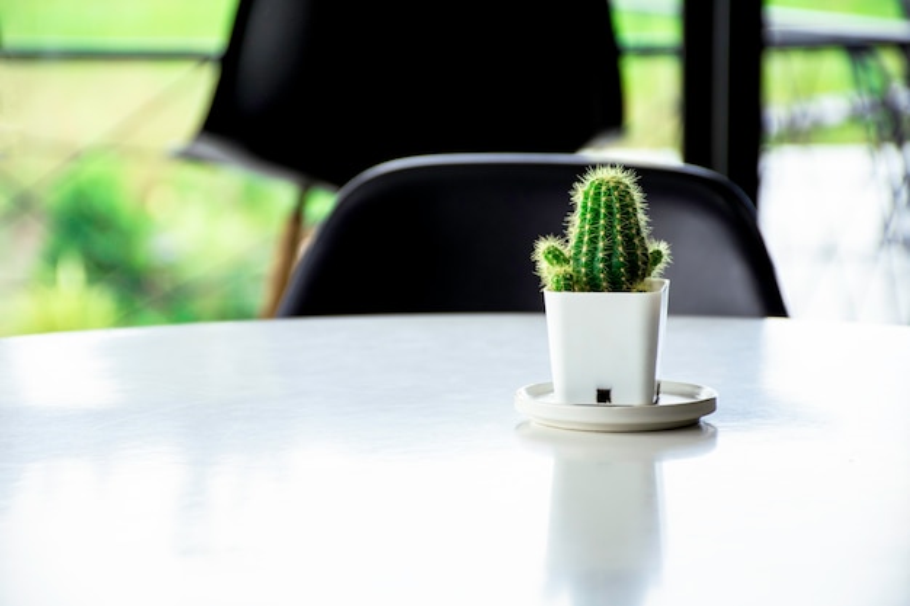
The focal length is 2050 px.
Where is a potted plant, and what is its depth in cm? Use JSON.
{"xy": [605, 295], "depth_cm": 105.3}
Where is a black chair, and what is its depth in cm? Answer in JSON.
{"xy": [499, 228], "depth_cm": 192.5}
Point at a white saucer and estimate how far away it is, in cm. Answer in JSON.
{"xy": [619, 416], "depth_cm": 102.1}
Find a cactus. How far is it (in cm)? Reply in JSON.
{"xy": [602, 239], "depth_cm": 105.3}
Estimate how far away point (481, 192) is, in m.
1.929
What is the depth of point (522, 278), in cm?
192.7
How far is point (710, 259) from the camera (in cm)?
185.4
